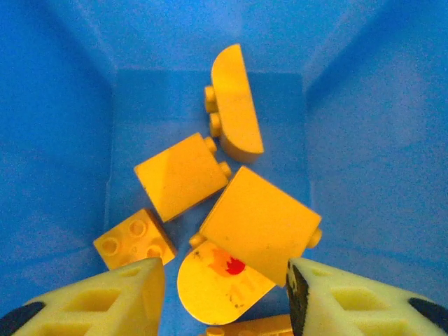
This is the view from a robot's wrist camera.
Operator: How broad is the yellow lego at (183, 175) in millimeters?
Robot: 38 millimetres.
